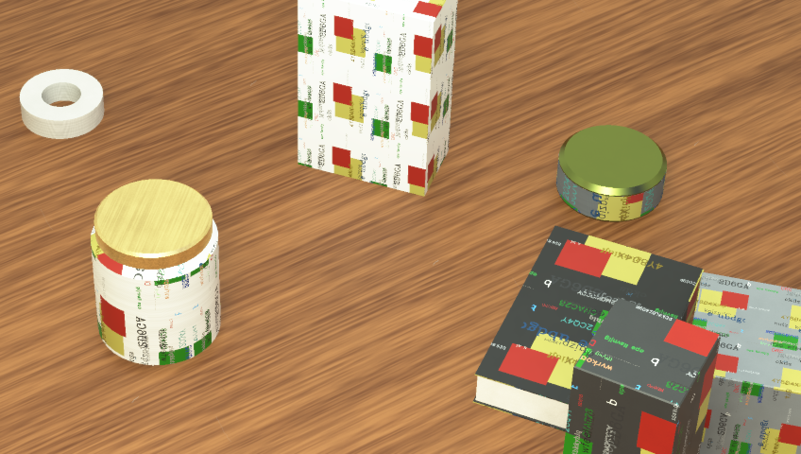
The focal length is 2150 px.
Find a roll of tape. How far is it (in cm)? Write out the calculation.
Position in the image: (65, 116)
Endpoints: (21, 104), (103, 104)
Span in pixels = 103 − 21 = 82 px
Physical span ≈ 6.6 cm
Depth = focal length × physical span / span in pixels = 2150 × 6.6 / 82 = 173.0 cm
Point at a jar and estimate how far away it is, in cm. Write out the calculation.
Position in the image: (156, 272)
Endpoints: (151, 180), (159, 364)
Span in pixels = √((159 − 151)² + (364 − 180)²) = 184 px
Physical span ≈ 13.2 cm
Depth = focal length × physical span / span in pixels = 2150 × 13.2 / 184 = 154.2 cm
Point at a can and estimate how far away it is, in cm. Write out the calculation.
Position in the image: (611, 173)
Endpoints: (557, 166), (664, 180)
Span in pixels = √((664 − 557)² + (180 − 166)²) = 108 px
Physical span ≈ 8.3 cm
Depth = focal length × physical span / span in pixels = 2150 × 8.3 / 108 = 165.2 cm
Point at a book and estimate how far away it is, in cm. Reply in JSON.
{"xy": [570, 319], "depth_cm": 155.7}
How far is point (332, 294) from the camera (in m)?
1.61
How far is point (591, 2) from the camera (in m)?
1.90
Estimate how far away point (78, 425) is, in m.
1.50
